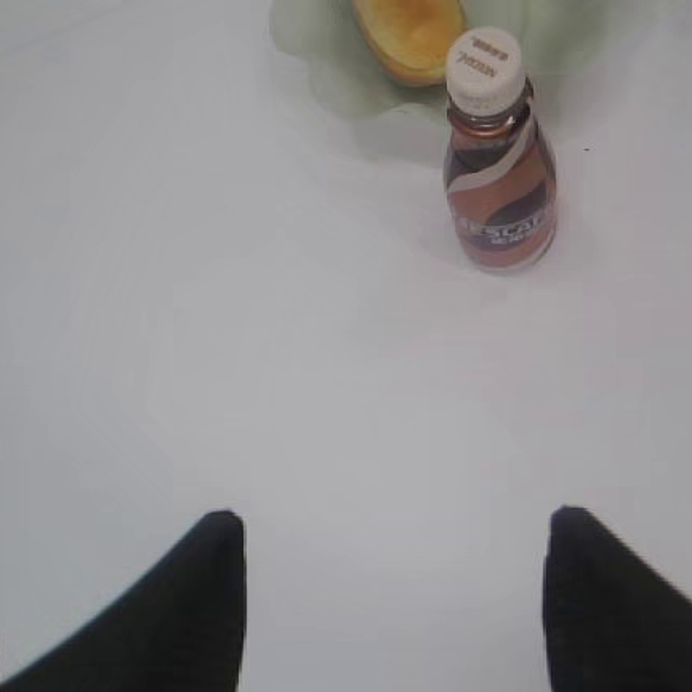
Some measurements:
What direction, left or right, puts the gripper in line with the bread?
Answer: right
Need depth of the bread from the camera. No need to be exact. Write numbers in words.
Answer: forty-five centimetres
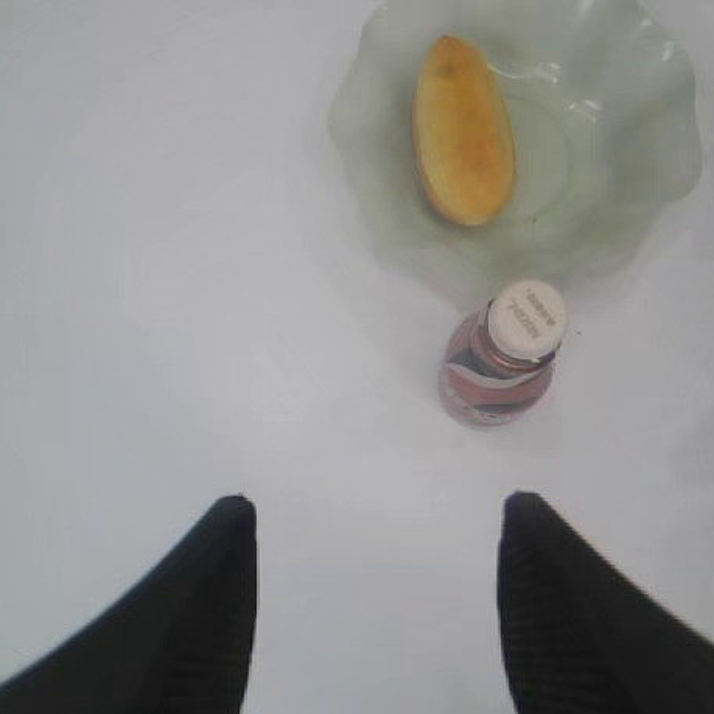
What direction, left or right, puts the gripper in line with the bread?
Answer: right
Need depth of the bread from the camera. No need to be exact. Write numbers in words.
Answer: forty-four centimetres
